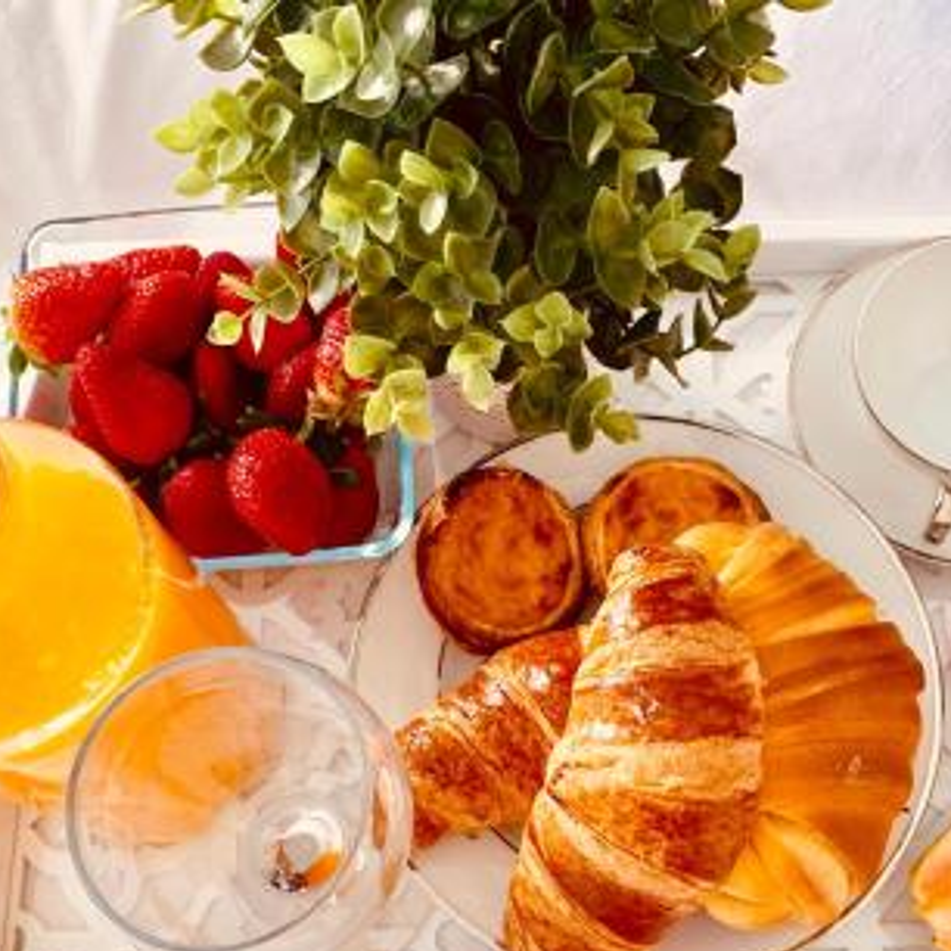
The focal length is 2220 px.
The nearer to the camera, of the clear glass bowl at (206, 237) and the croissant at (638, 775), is the croissant.
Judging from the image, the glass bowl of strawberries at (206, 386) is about 6.9 inches long.
